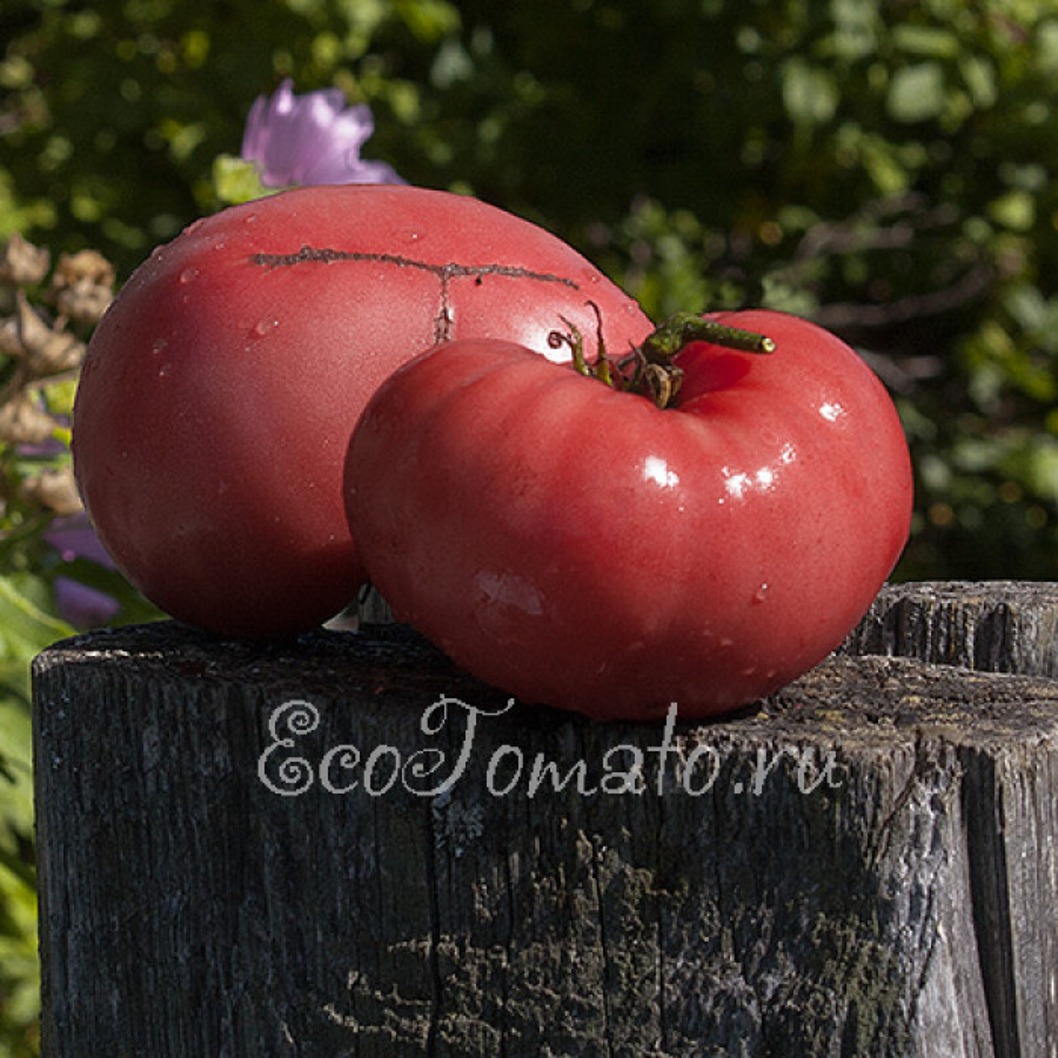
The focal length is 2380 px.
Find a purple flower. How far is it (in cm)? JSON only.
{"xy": [312, 139], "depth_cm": 65.8}
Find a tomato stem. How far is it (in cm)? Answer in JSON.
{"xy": [656, 352], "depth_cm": 42.0}
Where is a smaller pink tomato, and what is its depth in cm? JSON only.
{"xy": [632, 516], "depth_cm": 39.3}
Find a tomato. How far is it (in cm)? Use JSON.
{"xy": [290, 384], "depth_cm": 43.8}
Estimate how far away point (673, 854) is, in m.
0.409
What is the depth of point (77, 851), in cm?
45.2
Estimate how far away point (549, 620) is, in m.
0.397
